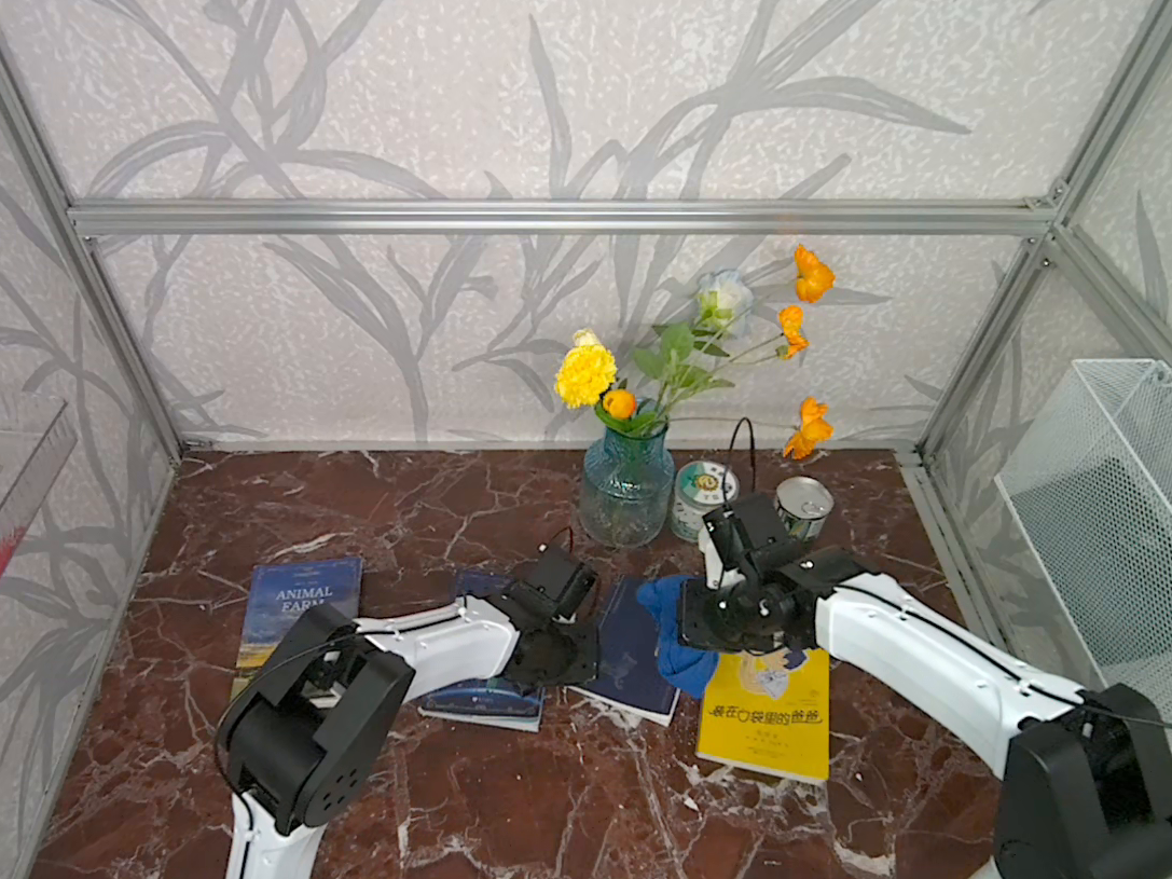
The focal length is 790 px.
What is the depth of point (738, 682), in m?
0.960
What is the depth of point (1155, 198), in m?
0.848
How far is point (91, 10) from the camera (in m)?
0.802
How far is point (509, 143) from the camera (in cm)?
92.0
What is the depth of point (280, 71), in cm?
85.4
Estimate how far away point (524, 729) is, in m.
0.933
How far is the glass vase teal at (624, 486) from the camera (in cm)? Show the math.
Physical size ≈ 12.1 cm
Edges: (577, 486), (670, 486)
Apparent size = 670 - 577 = 93 px
Distance from the camera = focal length · physical size / apparent size = 790 · 12.1 / 93 = 102.8 cm
